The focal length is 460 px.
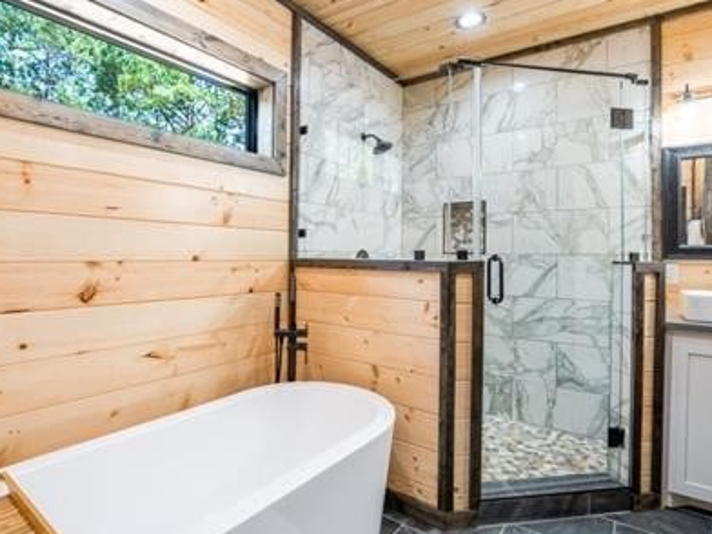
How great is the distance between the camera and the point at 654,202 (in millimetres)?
2676

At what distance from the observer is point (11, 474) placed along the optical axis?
1.31 metres

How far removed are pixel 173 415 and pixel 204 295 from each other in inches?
21.4

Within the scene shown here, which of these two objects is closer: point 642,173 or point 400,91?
point 642,173

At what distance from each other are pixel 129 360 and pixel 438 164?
8.28 feet

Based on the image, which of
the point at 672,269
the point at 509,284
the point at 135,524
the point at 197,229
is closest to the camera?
the point at 135,524

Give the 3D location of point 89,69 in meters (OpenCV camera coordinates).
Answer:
(-1.07, -0.80, 1.82)

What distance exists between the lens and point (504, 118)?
315 centimetres

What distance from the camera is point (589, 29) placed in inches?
112

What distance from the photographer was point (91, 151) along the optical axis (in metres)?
1.68

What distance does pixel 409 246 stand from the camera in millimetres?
3620

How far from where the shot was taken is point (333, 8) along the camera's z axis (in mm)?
2613

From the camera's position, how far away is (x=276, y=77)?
2444 millimetres

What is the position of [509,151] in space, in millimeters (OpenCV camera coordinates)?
(1067, -804, 3150)

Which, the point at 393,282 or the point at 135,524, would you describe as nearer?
the point at 135,524

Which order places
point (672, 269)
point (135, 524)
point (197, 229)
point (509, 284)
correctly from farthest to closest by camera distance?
point (509, 284), point (672, 269), point (197, 229), point (135, 524)

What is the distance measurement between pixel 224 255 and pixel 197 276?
0.18 m

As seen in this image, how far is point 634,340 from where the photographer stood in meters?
2.36

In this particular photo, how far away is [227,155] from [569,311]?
2270 millimetres

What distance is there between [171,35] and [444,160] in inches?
82.3

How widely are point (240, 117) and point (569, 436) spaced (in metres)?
2.75

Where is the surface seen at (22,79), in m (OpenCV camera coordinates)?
(-1.19, -0.67, 1.61)

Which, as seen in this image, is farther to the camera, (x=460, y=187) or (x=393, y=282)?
(x=460, y=187)
